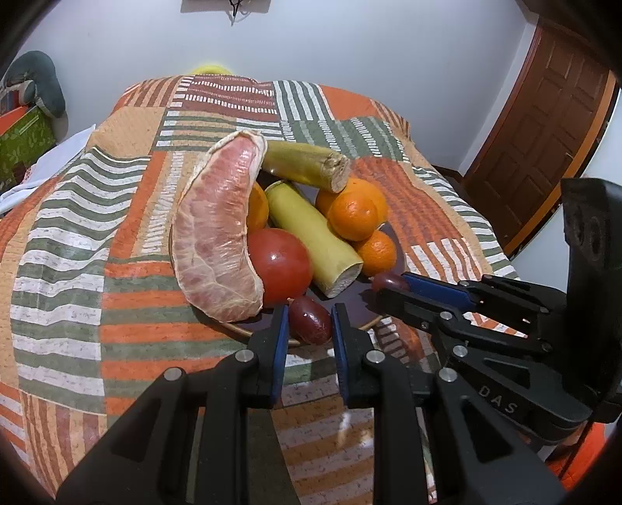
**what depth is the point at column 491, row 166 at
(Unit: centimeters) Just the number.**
149

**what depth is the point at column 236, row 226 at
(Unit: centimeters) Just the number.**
11

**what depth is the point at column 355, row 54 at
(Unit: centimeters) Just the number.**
93

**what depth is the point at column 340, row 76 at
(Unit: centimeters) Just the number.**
103

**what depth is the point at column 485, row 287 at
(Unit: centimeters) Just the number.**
13

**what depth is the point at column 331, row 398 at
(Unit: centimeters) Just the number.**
13

